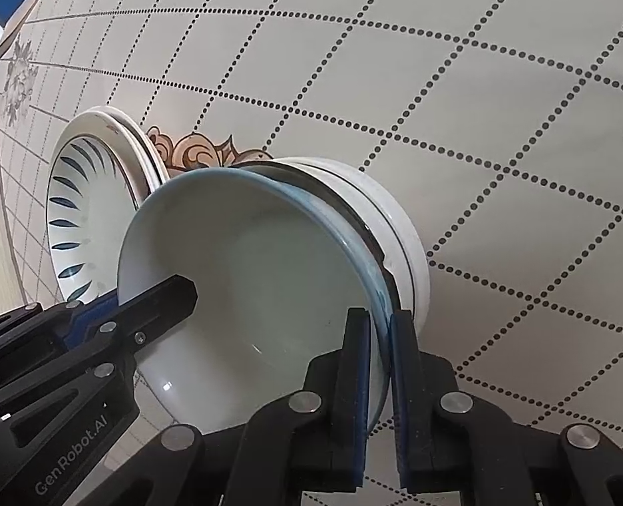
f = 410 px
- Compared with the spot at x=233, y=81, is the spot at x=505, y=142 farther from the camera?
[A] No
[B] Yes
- A
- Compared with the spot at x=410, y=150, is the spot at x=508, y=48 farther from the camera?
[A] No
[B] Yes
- A
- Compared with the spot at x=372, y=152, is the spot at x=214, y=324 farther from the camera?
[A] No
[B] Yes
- A
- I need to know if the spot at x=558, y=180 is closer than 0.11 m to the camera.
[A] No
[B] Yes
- A
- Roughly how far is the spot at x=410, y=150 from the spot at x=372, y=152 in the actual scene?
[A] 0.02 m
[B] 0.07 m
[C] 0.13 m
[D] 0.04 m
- A
